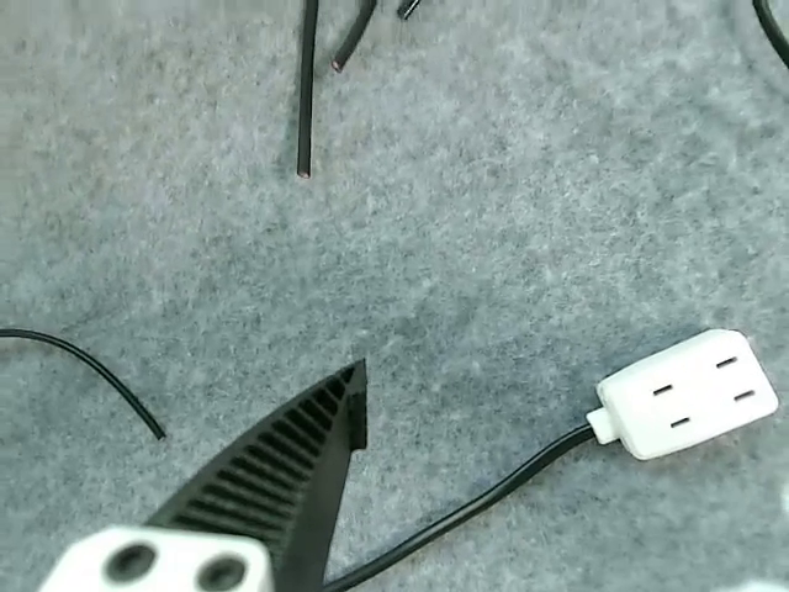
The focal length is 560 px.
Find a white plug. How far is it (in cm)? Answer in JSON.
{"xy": [705, 387], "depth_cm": 18.3}
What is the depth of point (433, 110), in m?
0.222
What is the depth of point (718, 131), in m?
0.203
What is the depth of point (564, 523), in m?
0.205
